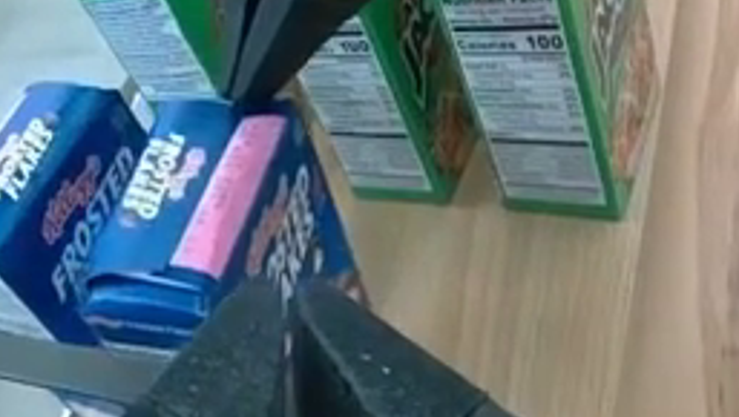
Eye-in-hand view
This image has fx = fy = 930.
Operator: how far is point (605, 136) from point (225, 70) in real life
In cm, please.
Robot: About 13.6cm apart.
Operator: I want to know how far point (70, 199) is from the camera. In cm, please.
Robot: Estimated at 27.9cm.
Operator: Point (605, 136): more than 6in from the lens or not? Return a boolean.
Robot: true
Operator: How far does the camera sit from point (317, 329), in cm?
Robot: Close to 9.2cm.
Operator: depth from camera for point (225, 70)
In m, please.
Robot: Roughly 0.253m.
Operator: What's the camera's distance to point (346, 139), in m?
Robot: Somewhere near 0.367m.
